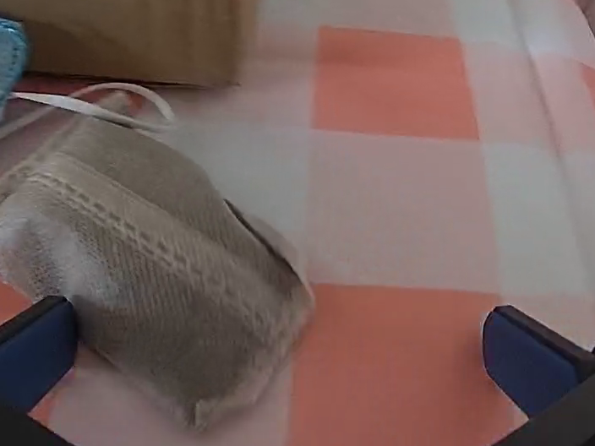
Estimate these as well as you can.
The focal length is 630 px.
If you covered the half of the photo that does show the grey face mask, which half would stay visible, right or left?
Answer: Right
To hide the grey face mask, which half of the photo should you cover, the left or right?
Answer: Left
